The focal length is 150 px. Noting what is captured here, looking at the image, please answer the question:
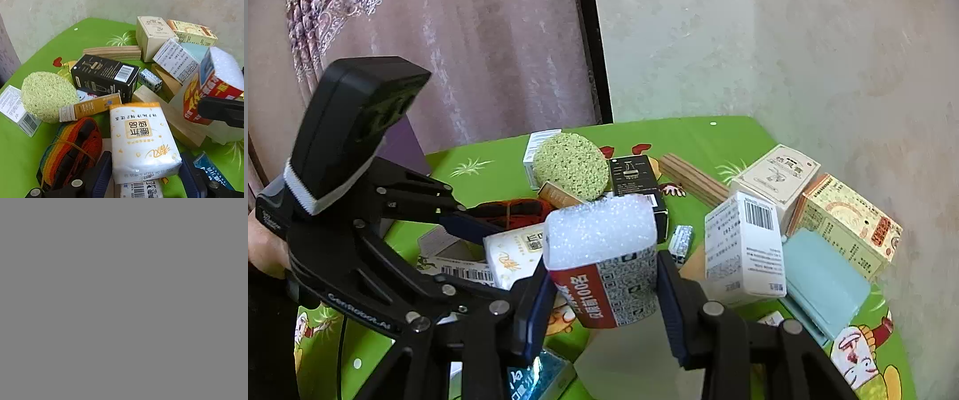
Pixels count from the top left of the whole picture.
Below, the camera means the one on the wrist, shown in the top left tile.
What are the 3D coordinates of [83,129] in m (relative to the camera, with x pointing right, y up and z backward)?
(-0.035, -0.026, -0.129)

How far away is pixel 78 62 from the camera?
0.201 meters

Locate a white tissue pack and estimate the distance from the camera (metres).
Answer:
[142, 140], 0.109 metres

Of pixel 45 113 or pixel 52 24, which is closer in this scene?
pixel 45 113

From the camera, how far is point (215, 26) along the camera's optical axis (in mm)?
253

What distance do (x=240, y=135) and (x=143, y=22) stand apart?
0.791 feet

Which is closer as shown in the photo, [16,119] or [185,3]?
[16,119]

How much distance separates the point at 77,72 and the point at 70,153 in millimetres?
111

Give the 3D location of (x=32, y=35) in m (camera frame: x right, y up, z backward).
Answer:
(-0.203, 0.145, -0.268)

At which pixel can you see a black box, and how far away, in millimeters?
(105,76), 183 millimeters

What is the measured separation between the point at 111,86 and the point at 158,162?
116mm

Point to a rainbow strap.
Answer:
[67, 148]

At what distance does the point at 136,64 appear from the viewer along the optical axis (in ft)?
0.835

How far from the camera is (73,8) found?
0.337 m

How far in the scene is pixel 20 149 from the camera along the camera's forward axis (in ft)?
0.543

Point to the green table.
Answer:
(1, 147)

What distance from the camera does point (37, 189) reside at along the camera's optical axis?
0.218 feet

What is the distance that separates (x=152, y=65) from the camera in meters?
0.226

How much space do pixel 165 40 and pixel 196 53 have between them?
0.061m

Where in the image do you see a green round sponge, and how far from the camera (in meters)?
(48, 96), 0.163 meters

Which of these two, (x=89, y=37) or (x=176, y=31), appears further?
(x=89, y=37)

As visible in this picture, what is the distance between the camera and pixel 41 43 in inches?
11.83

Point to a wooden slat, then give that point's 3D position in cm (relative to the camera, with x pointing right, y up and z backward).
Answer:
(112, 52), at (-1.8, 7.9, -24.8)
